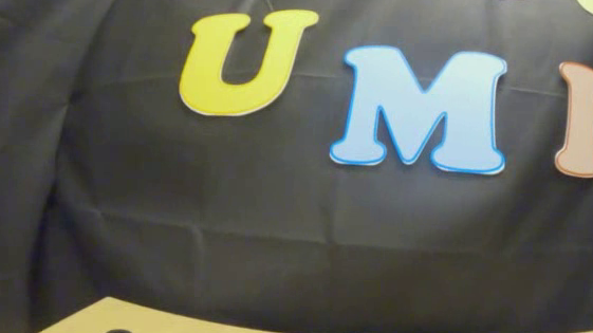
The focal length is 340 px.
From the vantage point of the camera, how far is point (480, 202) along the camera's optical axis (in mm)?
697

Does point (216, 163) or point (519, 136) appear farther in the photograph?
point (216, 163)

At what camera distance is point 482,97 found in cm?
73.3

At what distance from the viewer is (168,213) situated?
878mm

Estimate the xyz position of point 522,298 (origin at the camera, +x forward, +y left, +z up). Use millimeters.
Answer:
(634, -542, -369)

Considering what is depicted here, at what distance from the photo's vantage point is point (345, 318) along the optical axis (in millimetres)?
736

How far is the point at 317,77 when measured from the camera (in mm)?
837

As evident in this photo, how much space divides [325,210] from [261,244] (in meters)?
0.183

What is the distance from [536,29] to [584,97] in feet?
0.889

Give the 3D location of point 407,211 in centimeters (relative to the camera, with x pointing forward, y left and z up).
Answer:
(73.6, -25.2, -11.7)

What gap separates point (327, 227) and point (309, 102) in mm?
348

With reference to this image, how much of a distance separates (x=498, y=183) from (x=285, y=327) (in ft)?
2.191

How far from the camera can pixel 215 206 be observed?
33.36 inches

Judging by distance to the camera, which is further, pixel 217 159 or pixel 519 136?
pixel 217 159

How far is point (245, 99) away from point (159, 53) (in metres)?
0.411

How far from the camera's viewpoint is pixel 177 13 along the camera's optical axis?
3.273 ft

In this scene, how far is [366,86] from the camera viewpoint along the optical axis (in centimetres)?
80.4

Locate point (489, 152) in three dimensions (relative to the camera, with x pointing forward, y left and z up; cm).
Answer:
(70.9, -45.2, 4.9)

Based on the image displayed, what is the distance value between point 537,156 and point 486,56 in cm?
33.2

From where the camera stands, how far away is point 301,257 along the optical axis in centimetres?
78.0
